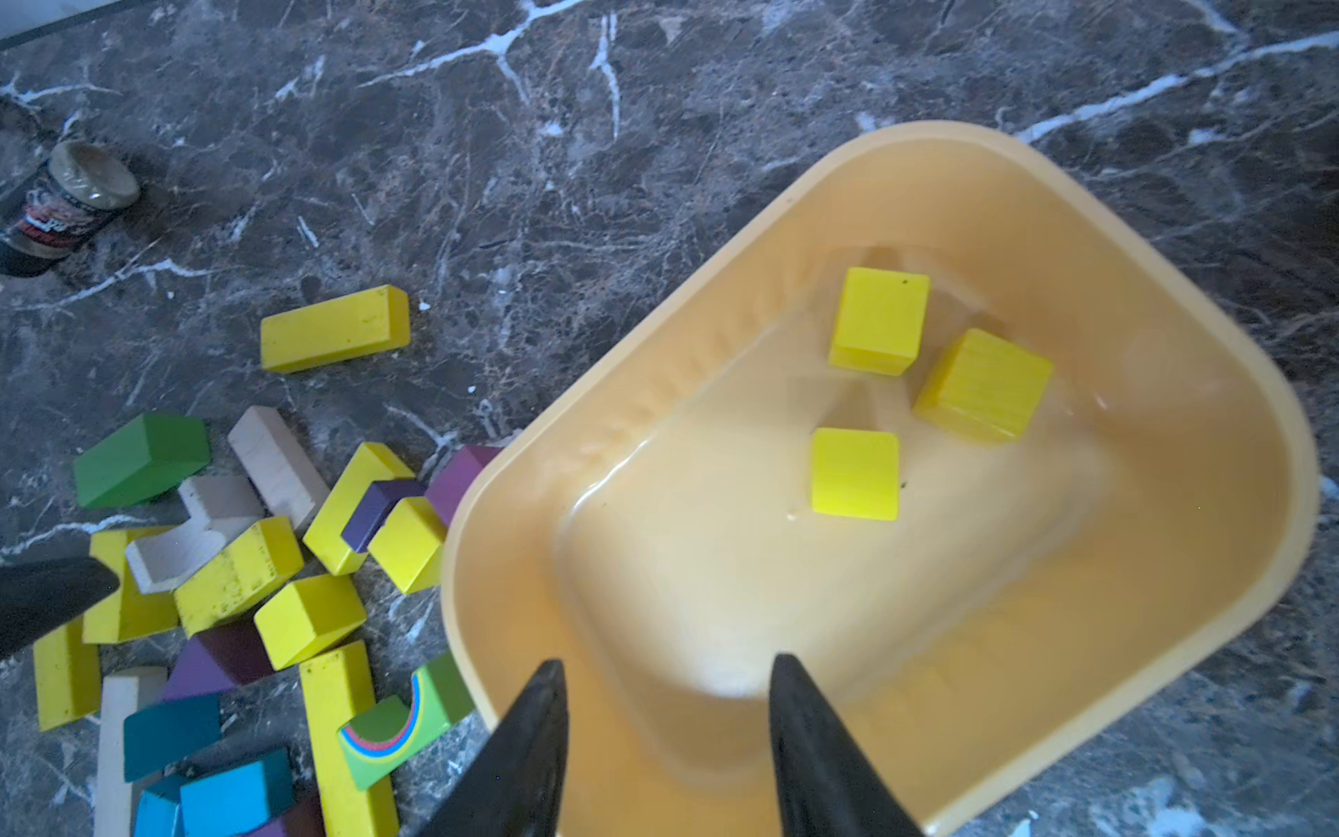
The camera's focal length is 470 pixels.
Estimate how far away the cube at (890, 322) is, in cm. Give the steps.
Real span: about 3.0 cm
Edges: (838, 314), (921, 328)
Span in the image = sqrt((921 - 838)^2 + (328 - 314)^2) = 84 px
Distance = focal length * real span / span in the image = 470 * 3.0 / 84 = 16.8 cm
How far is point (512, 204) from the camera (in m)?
0.261
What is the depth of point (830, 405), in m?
0.206
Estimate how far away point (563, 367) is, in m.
0.243
